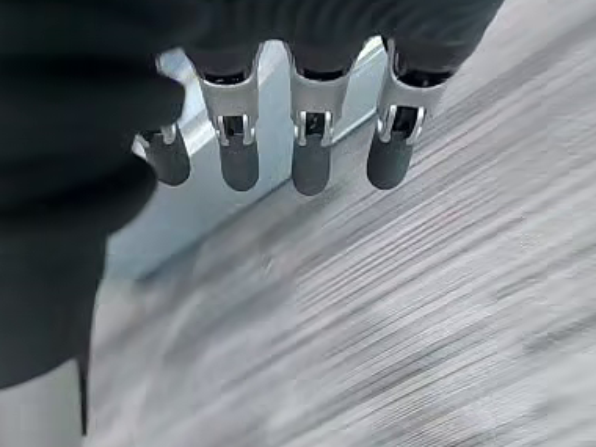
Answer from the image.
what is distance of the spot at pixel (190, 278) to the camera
69.1 cm.
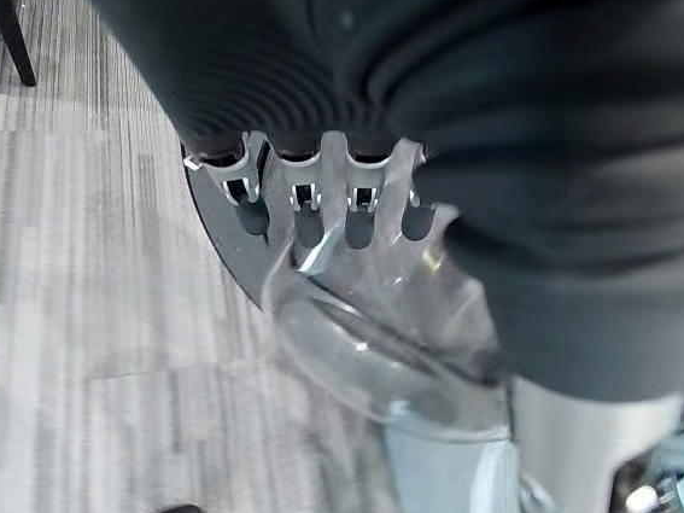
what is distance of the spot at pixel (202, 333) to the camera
60.0 cm.
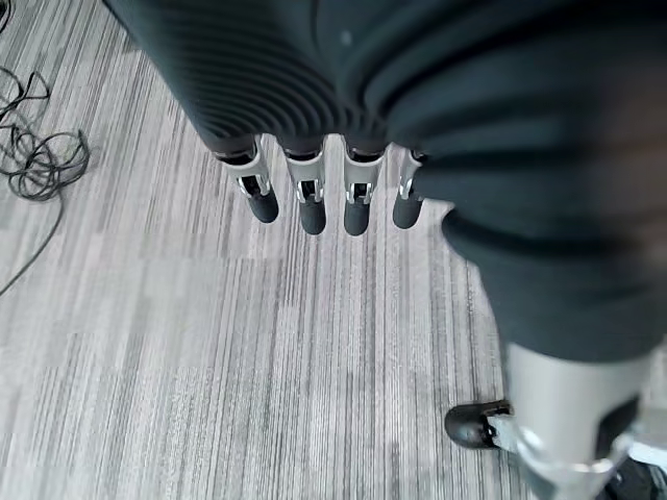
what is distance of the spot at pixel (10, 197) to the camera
70.2 cm.
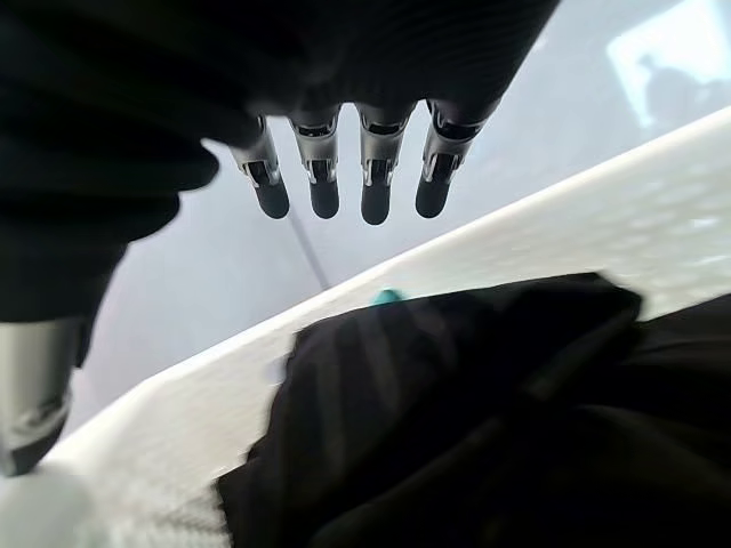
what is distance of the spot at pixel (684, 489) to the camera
7.8 cm.
